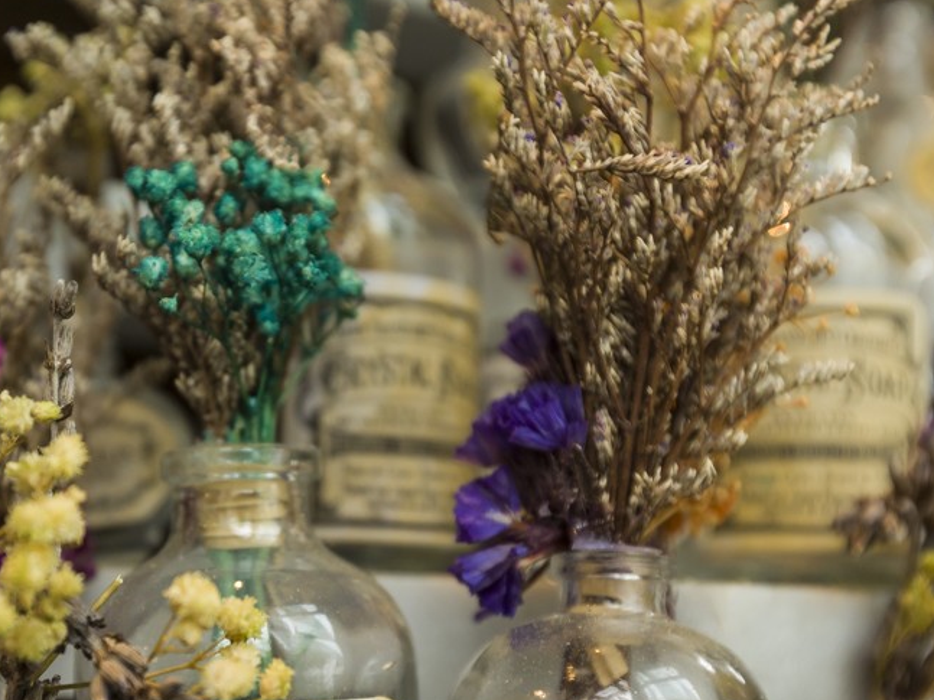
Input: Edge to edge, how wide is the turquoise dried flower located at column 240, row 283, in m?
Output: Something like 0.041 m.
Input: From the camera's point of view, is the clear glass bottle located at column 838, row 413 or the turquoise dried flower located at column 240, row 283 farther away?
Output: The clear glass bottle, by depth.
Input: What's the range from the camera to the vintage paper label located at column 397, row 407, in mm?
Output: 523 mm from the camera.
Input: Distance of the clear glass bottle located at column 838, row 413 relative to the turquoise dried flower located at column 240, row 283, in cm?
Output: About 15.6 cm apart.
